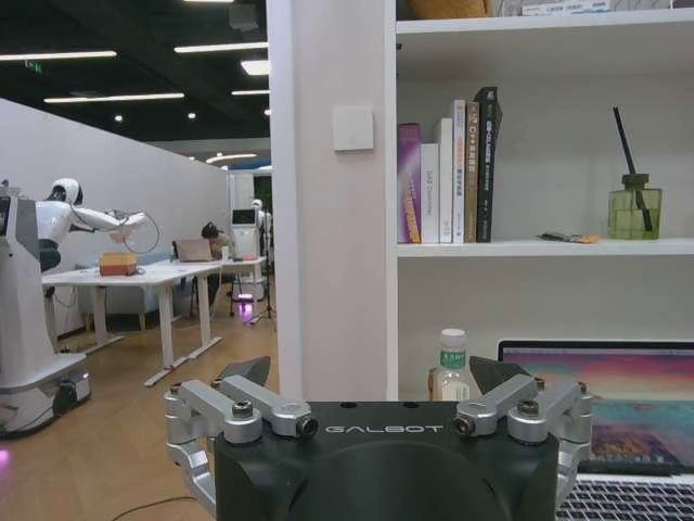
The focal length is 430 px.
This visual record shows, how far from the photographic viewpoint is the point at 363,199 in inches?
36.49

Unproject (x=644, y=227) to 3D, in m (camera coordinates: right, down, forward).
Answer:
(0.515, -0.069, 0.742)

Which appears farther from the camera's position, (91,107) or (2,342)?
(91,107)

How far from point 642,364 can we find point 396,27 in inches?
23.99

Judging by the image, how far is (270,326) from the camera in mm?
4400

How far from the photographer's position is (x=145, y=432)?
2.288 meters

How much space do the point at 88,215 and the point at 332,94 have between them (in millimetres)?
2341

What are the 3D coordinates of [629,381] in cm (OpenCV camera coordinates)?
(39.7, 16.3, 60.2)

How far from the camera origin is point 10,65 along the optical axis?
6.232 m

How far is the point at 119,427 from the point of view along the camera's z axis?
2346mm

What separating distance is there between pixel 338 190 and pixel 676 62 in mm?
679

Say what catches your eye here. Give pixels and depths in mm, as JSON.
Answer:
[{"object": "laptop", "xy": [613, 417], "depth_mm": 613}]

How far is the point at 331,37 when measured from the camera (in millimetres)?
893

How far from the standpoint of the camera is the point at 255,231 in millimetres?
4843

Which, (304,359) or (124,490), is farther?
(124,490)

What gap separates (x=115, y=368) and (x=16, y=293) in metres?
1.224

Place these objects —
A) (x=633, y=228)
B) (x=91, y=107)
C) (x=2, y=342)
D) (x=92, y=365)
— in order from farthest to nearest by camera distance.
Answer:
(x=91, y=107) → (x=92, y=365) → (x=2, y=342) → (x=633, y=228)

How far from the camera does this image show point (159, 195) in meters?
5.321
